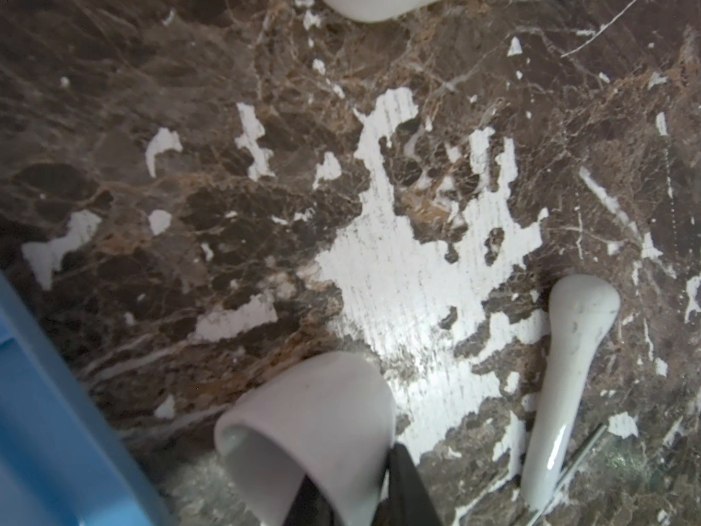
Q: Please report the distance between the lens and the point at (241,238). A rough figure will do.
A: 11 cm
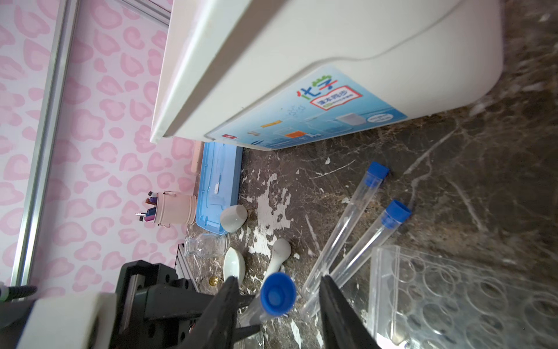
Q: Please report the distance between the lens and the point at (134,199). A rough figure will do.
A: 68 cm
